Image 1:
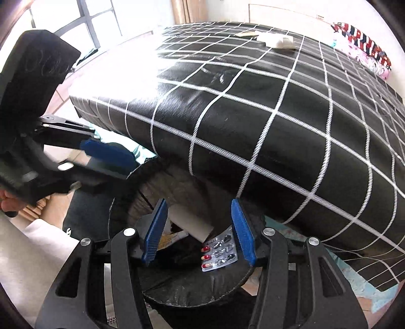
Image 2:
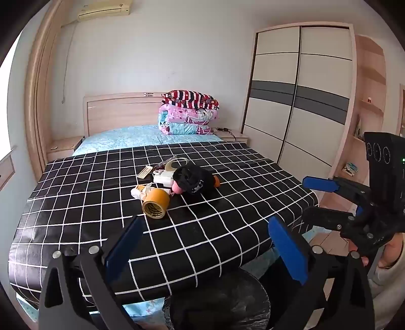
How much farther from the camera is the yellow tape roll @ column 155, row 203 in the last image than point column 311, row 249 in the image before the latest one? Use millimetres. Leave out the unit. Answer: 215
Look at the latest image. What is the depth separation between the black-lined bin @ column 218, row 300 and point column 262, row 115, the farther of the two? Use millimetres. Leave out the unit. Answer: 1820
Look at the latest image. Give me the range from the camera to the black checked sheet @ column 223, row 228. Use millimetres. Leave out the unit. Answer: 296
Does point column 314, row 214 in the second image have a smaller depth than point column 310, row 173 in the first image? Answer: No
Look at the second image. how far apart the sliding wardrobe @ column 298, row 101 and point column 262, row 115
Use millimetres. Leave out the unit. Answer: 673
